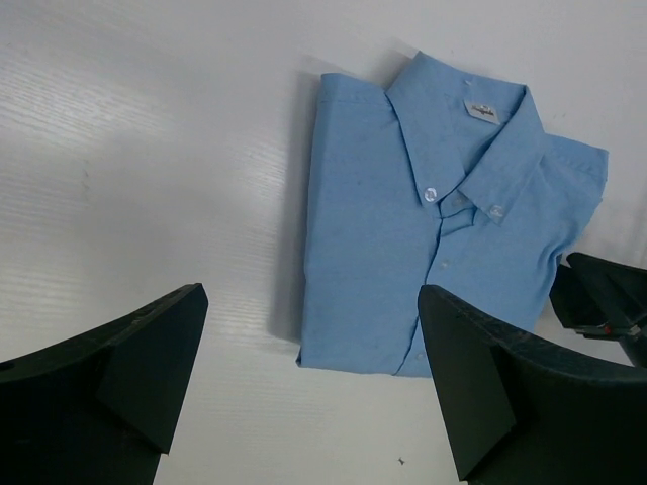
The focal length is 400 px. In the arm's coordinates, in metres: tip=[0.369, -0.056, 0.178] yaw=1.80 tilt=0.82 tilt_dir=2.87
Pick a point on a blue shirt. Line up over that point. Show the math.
Blue shirt: at (432, 194)
Spot straight below the gripper: (216, 231)
Offset right in the image ≈ 0.173 m
Offset up in the image ≈ 0.023 m
Image right, in the arm's axes = (cos(yaw), sin(yaw)) = (cos(1.80), sin(1.80)) = (-0.227, 0.974)
Image up, in the arm's axes = (-sin(yaw), cos(yaw)) = (-0.974, -0.227)
Move = offset right × image right + offset up × image up = 0.173 × (-0.227, 0.974) + 0.023 × (-0.974, -0.227) = (-0.062, 0.163) m
Target = tip + move = (0.369, -0.056) + (-0.062, 0.163) = (0.307, 0.107) m
Length of the move = √((-0.062)² + 0.163²) = 0.174 m
Lined up before moving (within 0.02 m)? 0.174 ≥ 0.02, so no
